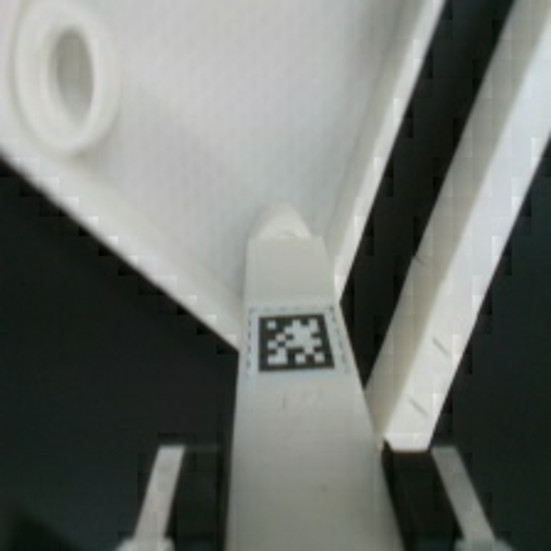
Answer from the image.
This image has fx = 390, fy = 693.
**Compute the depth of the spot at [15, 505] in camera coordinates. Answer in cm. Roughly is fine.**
21 centimeters

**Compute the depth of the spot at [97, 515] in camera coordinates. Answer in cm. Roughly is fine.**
21 centimeters

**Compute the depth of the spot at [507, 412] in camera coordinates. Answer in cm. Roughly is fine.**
23 centimeters

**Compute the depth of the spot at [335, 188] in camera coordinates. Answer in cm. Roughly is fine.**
20 centimeters

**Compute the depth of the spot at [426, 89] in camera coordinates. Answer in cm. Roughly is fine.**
20 centimeters

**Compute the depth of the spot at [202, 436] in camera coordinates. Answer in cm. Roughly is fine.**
21 centimeters

